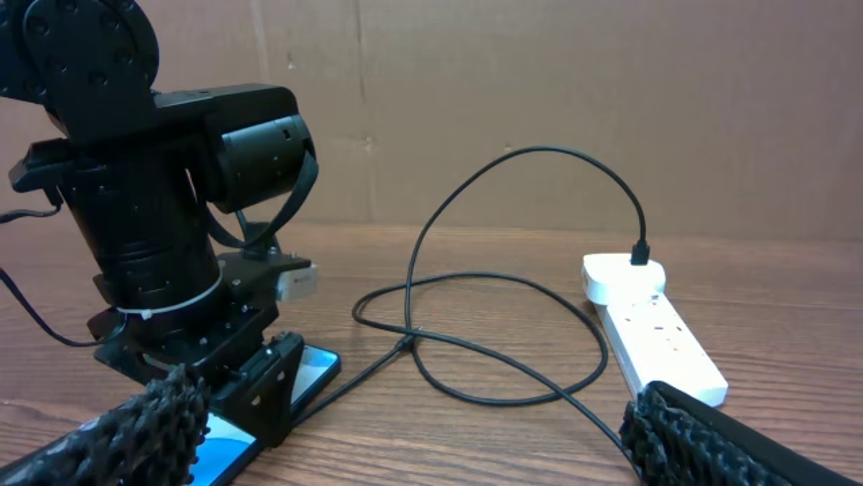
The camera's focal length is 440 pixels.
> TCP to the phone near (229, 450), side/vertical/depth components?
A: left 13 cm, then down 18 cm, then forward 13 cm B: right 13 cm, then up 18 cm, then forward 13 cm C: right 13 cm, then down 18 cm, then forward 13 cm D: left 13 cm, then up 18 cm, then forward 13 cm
A
